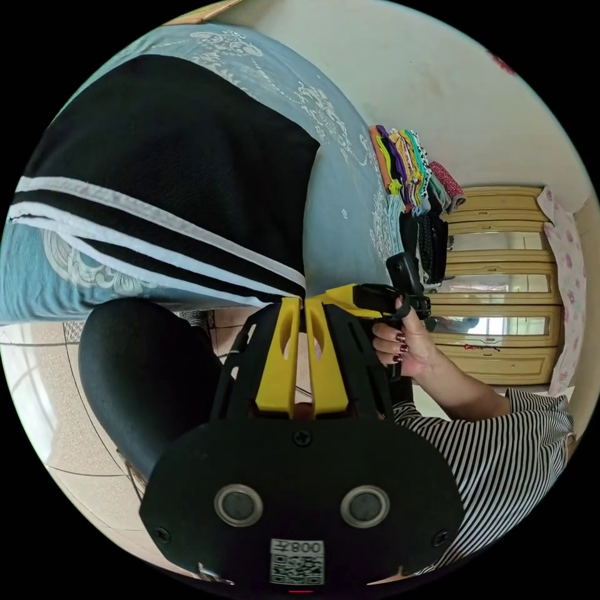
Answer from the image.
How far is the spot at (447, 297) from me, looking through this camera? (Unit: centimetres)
~156.8 centimetres.

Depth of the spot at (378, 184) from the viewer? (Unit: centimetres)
~75.0 centimetres.

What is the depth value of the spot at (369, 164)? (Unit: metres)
~0.685 metres.

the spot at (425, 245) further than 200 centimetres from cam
No.

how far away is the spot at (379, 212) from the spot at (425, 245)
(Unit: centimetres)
~70.2 centimetres.

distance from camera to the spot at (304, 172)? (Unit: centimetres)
~28.8 centimetres.

